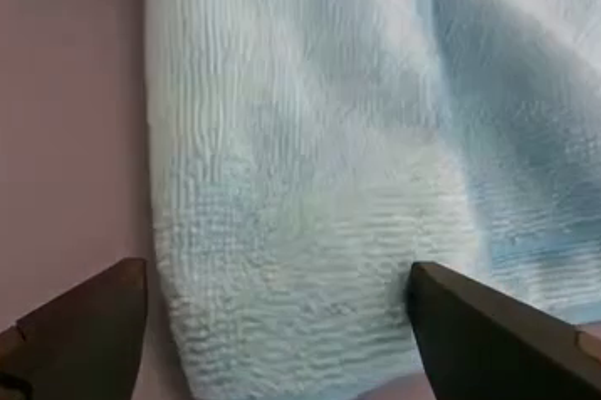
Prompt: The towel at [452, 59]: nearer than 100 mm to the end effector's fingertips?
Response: Yes

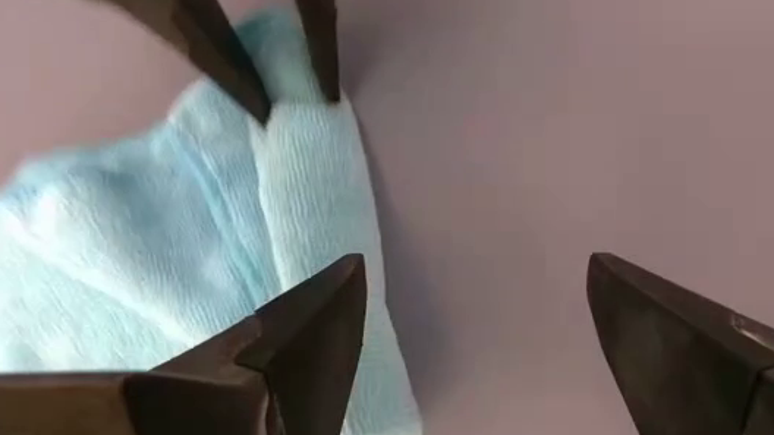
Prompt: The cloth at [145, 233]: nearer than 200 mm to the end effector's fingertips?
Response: Yes

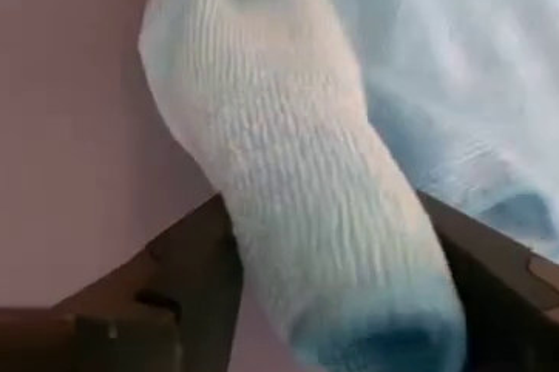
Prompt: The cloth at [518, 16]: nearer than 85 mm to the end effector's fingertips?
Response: No

